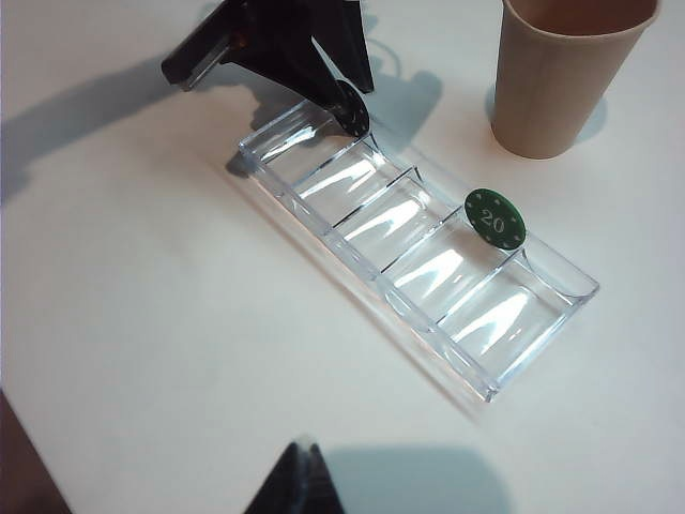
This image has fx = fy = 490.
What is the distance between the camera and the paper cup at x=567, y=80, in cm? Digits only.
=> 25.2
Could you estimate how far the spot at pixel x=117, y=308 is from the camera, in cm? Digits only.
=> 27.7
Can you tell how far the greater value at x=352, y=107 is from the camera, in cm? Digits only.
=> 30.3
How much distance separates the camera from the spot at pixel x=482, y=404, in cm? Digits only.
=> 23.7
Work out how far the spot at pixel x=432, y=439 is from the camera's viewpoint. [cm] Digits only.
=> 23.0
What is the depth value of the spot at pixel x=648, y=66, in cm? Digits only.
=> 34.5
